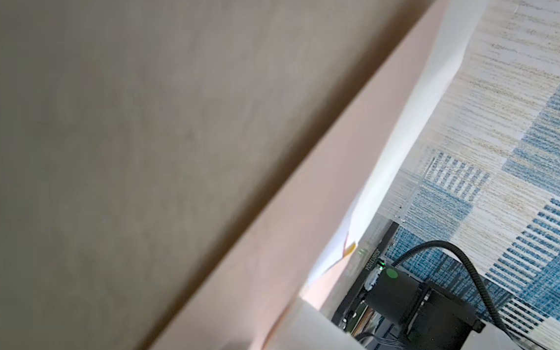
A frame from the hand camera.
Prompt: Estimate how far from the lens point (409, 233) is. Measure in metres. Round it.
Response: 0.78 metres.

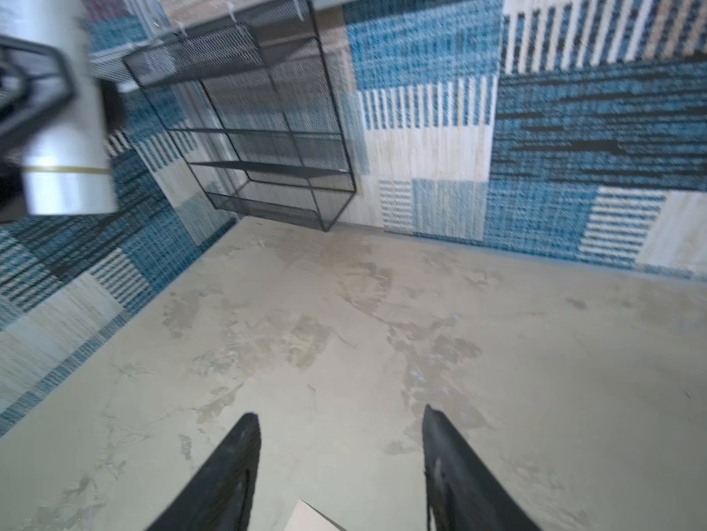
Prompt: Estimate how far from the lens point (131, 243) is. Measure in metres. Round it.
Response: 0.63 metres.

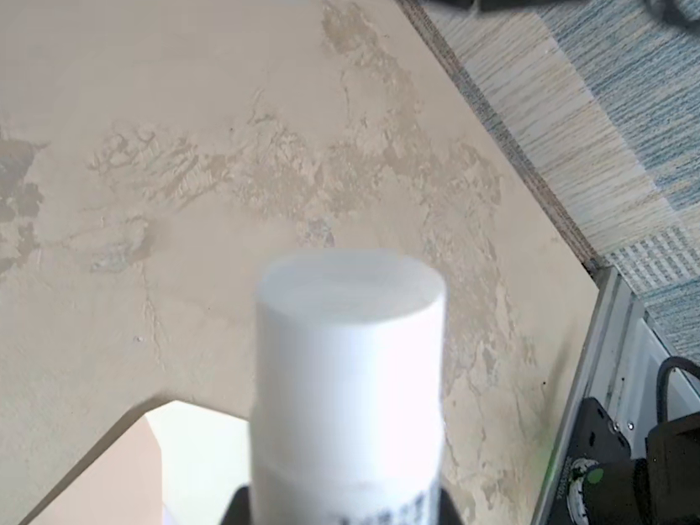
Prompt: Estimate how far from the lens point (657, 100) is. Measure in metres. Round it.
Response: 0.61 metres.

